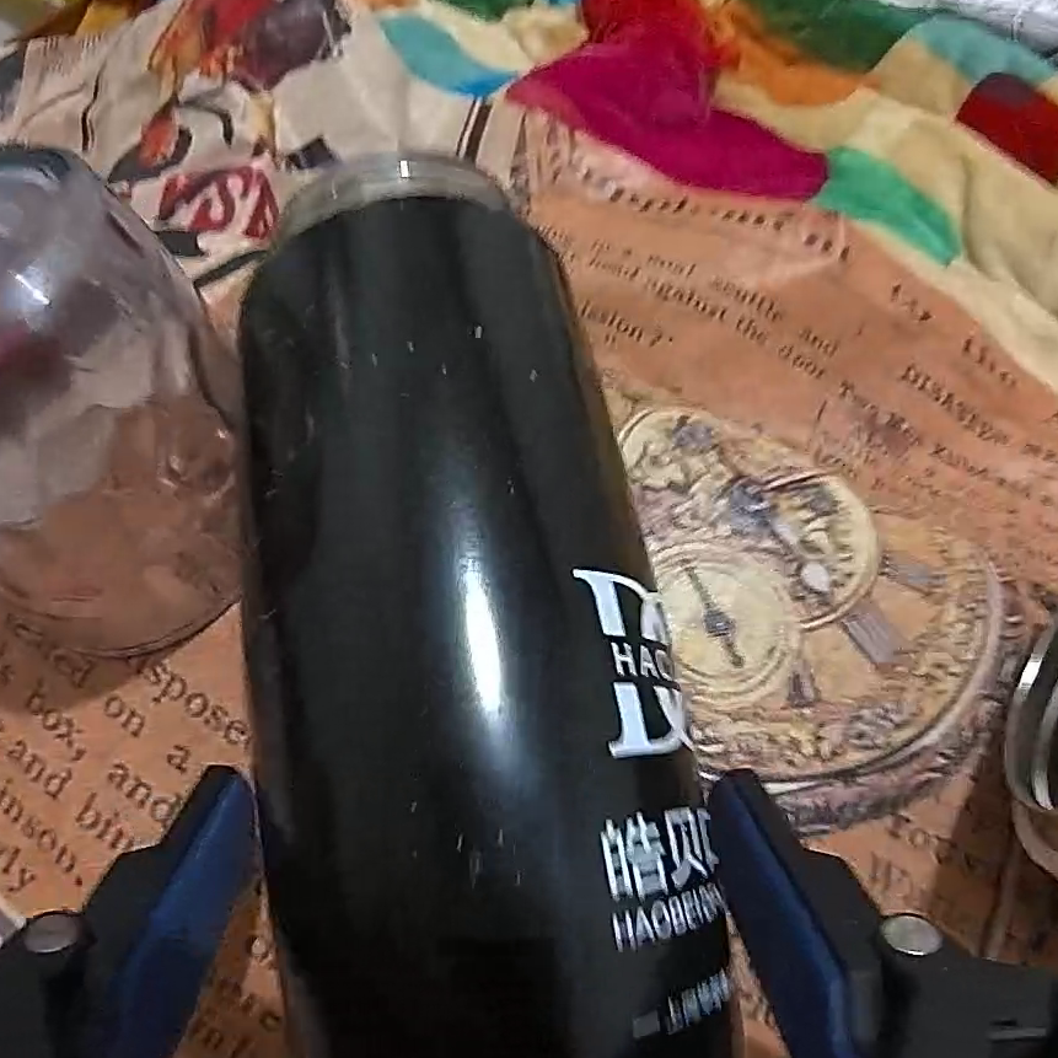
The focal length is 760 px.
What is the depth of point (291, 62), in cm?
29.0
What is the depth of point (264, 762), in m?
0.095
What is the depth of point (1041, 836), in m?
0.105
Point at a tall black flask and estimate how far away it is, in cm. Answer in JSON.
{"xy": [484, 822], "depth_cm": 7.8}
